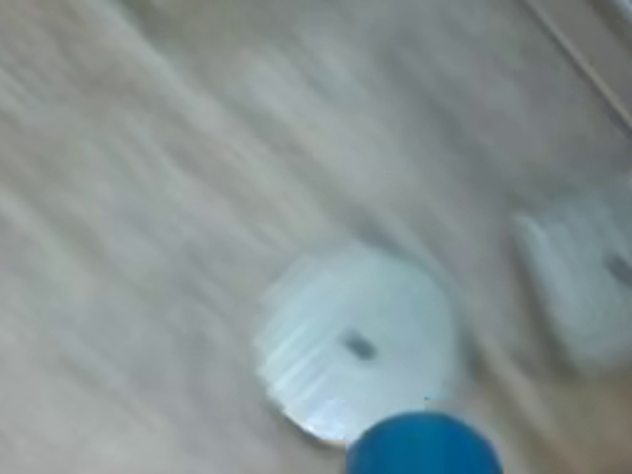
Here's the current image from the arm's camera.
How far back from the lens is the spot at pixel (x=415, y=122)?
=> 40.6 cm
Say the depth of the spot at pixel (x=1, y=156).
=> 40.6 cm
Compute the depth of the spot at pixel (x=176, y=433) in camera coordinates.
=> 38.8 cm
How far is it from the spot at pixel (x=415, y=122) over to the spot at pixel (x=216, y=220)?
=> 6.0 cm
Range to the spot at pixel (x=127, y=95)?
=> 41.0 cm
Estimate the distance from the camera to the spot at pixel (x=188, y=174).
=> 40.4 cm
